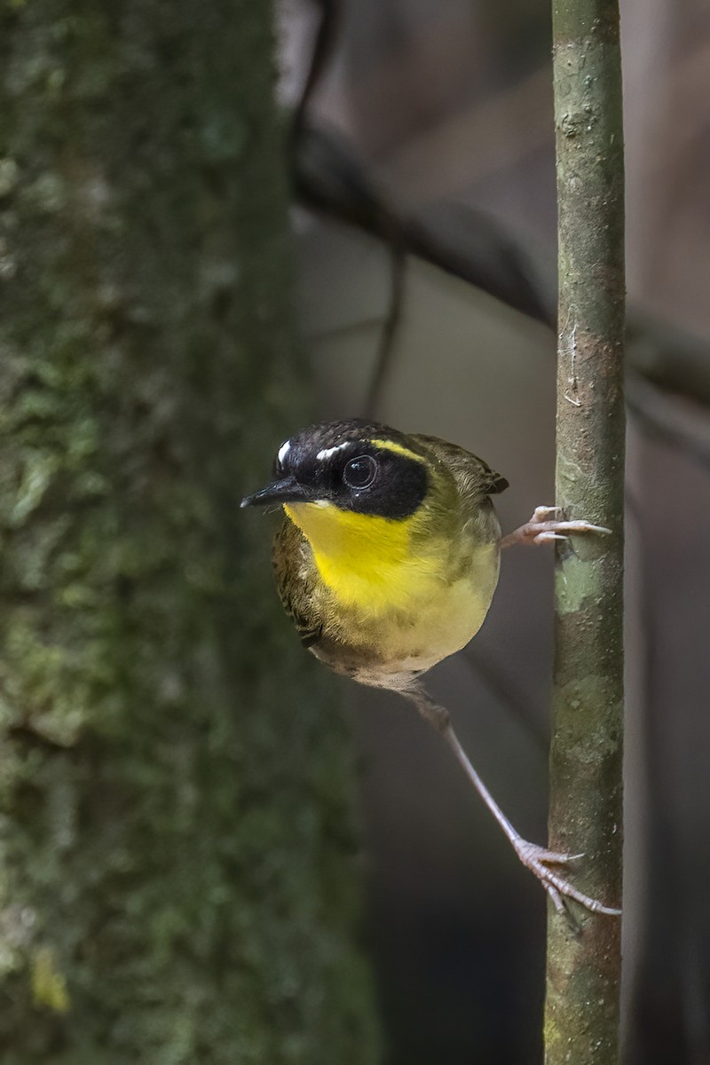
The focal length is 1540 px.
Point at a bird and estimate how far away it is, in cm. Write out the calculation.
Location: (399, 571)
Edge pixels: (327, 422), (565, 912)
Apparent size = sqrt((565 - 327)^2 + (912 - 422)^2) = 545 px
Real size: about 8.5 cm
Depth = focal length * real size / apparent size = 1540 * 8.5 / 545 = 24.0 cm
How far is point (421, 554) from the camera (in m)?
0.241
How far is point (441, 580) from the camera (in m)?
0.239
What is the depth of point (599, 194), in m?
0.197
